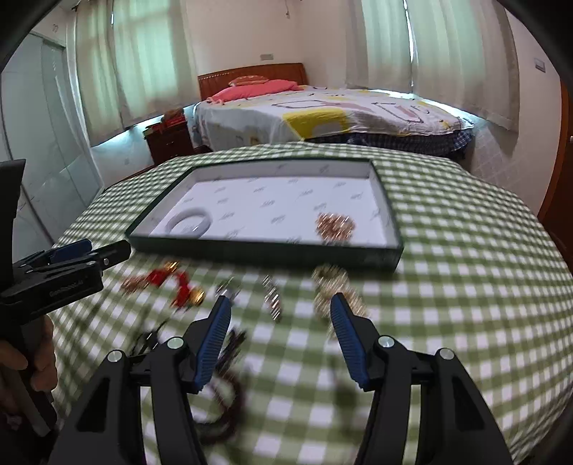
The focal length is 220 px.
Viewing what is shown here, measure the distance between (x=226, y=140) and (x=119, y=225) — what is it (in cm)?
95.4

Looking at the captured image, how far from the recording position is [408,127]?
0.712m

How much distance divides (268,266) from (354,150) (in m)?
0.445

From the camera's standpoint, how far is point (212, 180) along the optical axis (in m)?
0.396

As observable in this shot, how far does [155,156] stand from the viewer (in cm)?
181.8

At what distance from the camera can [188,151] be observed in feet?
6.440

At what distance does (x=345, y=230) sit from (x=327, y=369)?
144 millimetres

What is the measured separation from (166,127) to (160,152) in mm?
260

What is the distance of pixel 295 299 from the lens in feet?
0.616

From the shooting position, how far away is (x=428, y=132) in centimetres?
77.0

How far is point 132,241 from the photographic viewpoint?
244 millimetres

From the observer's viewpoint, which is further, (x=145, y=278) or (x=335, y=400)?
(x=145, y=278)

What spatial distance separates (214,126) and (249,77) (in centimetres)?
110.1

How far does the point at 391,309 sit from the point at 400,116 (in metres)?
0.954

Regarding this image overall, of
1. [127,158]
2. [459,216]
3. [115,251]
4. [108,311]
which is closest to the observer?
[115,251]

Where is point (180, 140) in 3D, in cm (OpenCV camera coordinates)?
(-98.6, -105.5, 184.9)

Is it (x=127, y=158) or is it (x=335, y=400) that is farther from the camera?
(x=127, y=158)

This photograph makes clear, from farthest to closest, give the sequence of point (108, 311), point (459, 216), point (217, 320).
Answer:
point (459, 216) > point (108, 311) > point (217, 320)

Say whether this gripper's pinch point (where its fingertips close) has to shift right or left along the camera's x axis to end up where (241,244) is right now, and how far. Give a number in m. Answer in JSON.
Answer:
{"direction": "left", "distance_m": 0.035}

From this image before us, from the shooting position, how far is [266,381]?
136 millimetres

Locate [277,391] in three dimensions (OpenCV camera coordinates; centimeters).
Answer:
(-0.1, 10.2, 13.0)

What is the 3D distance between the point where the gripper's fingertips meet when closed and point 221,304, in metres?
0.039

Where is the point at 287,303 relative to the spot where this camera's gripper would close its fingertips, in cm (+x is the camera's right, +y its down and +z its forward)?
(0.6, 1.3, 5.6)

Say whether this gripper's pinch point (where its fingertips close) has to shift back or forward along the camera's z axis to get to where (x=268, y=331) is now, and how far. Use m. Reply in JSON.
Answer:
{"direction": "forward", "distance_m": 0.038}

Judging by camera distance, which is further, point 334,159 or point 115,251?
point 334,159

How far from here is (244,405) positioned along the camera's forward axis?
122mm

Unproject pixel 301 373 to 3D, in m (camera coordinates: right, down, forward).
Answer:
(0.016, 0.092, 0.138)
